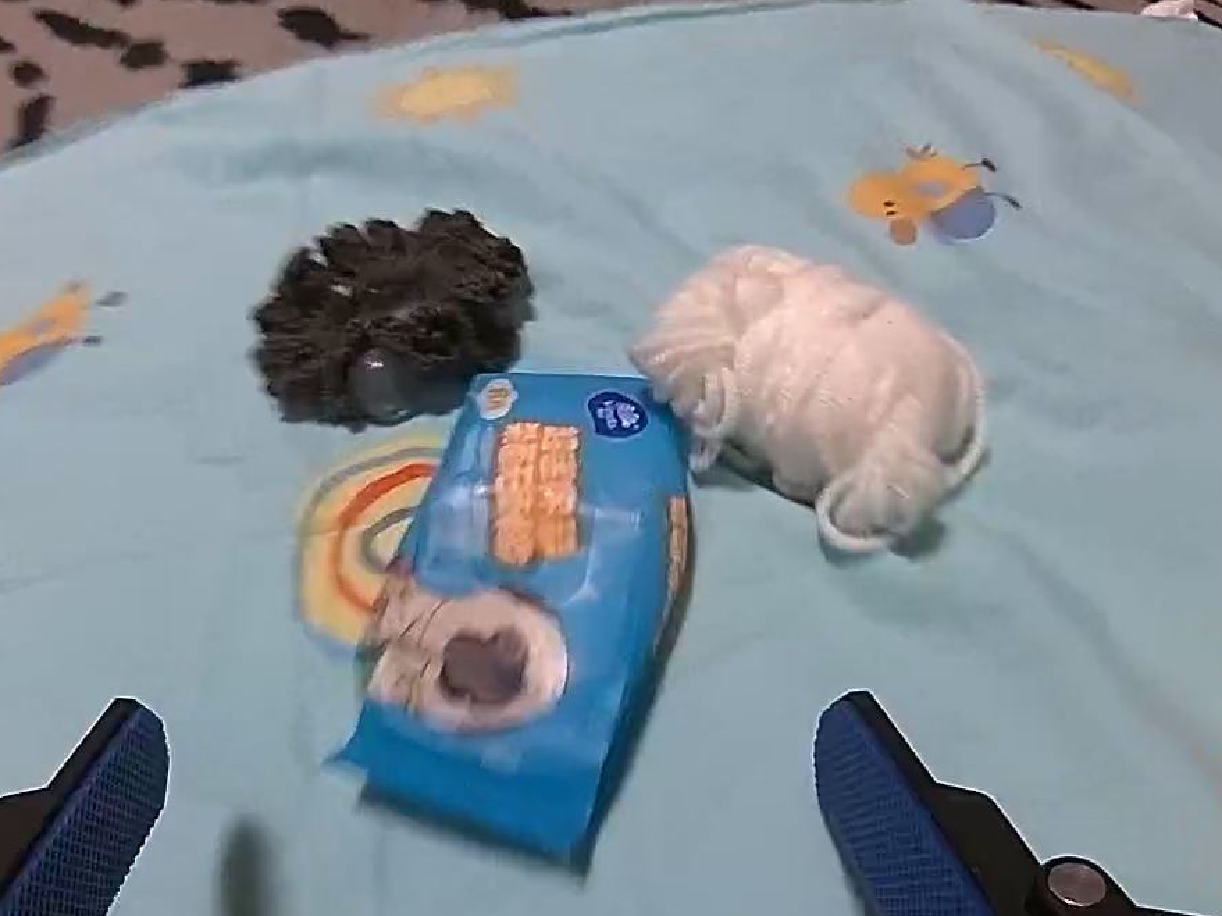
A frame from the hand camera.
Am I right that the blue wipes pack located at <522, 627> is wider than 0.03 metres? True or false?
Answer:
true
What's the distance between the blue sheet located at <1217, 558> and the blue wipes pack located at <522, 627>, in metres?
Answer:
around 0.135 metres
